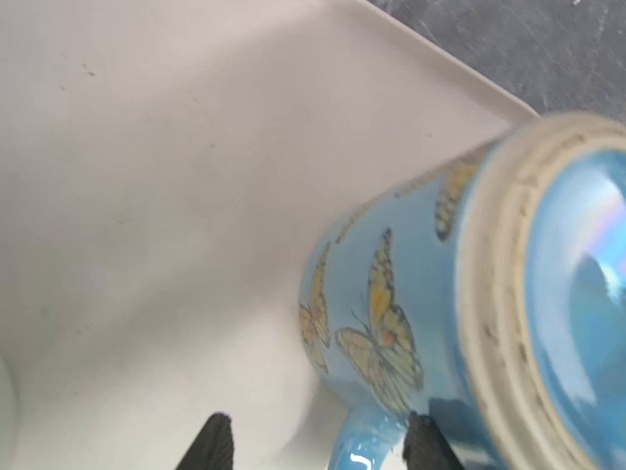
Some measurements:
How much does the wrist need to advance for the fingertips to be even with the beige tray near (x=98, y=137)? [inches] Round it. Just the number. 4
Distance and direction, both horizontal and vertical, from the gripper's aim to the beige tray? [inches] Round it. 3 to the left, 1 up
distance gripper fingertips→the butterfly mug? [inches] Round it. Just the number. 2
